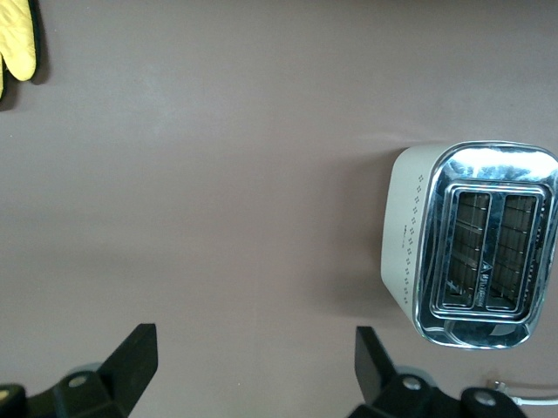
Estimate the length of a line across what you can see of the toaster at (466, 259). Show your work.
Actual span: about 24.8 cm
Edges: (459, 346), (477, 142)
Apparent span = sqrt((477 - 459)^2 + (346 - 142)^2) = 205 px
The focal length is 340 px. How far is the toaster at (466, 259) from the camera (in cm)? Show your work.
Distance from the camera = focal length * actual span / apparent span = 340 * 24.8 / 205 = 41.1 cm
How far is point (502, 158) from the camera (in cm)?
37.0
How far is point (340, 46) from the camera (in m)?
0.525
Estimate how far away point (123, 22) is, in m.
0.527
